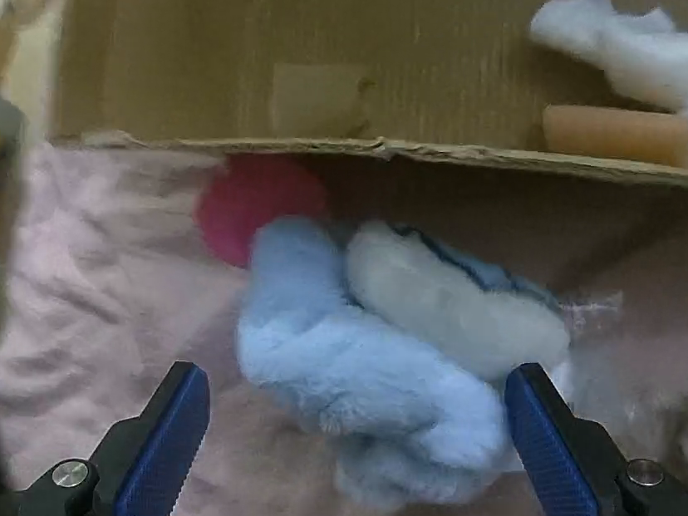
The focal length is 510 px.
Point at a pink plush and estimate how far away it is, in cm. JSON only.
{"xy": [257, 205], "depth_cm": 16.7}
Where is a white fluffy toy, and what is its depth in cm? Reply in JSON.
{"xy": [639, 54], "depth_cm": 13.5}
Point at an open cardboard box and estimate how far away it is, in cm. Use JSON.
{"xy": [531, 155], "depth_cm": 8.6}
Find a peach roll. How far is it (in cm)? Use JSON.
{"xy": [614, 133], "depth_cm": 14.4}
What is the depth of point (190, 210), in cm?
21.9
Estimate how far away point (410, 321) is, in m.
0.117
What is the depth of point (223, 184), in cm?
17.2
